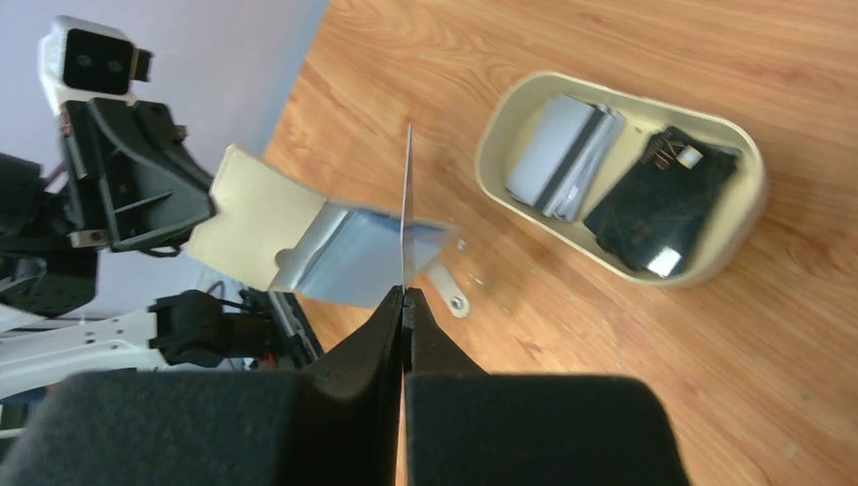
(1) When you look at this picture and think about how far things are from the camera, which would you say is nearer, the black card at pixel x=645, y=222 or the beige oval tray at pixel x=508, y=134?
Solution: The black card
